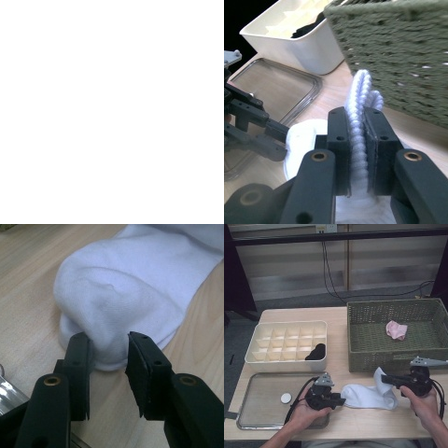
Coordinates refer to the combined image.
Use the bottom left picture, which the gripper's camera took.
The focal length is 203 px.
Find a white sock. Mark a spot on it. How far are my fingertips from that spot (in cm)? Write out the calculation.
Where the fingertips would meet: pixel (107, 349), depth: about 11.4 cm
White sock: pixel (125, 284), depth: about 10.1 cm
Ahead = object depth - fingertip depth = 10.1 - 11.4 = -1.3 cm
Right of the fingertips: about 0.8 cm
Down from the fingertips: about -3.3 cm
Straight-line distance = sqrt(ahead^2 + right^2 + down^2) = sqrt((-1.3)^2 + 0.8^2 + (-3.3)^2) = 3.6 cm
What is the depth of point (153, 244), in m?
0.16
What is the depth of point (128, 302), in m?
0.10
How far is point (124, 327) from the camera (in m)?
0.10
